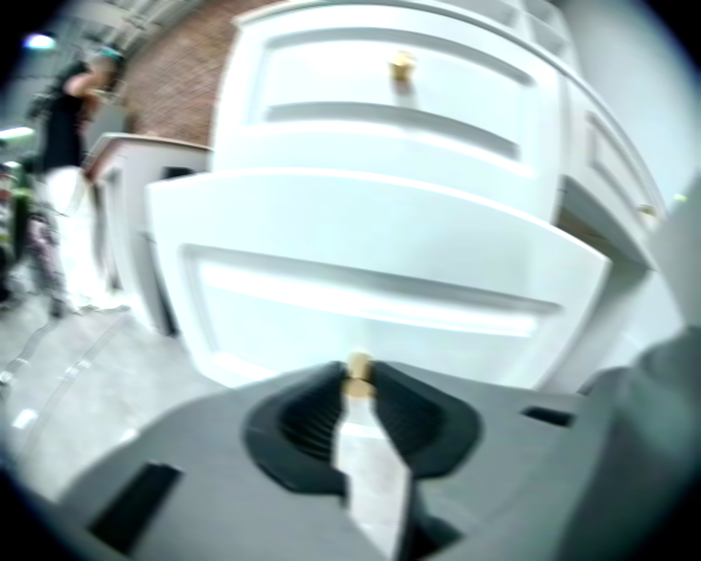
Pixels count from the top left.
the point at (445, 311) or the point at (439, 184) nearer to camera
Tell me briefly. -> The nearer one is the point at (445, 311).
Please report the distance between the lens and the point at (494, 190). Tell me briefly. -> Roughly 12.1 cm.
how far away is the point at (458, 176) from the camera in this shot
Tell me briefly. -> Close to 12.3 cm.
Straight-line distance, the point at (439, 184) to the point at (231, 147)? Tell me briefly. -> Somewhere around 20.9 cm.
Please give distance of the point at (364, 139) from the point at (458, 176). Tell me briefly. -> I get 8.7 cm.
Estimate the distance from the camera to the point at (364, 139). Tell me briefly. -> Depth: 12.3 cm.
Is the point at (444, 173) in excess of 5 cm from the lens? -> Yes.
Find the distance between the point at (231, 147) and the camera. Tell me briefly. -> 13.5 cm.
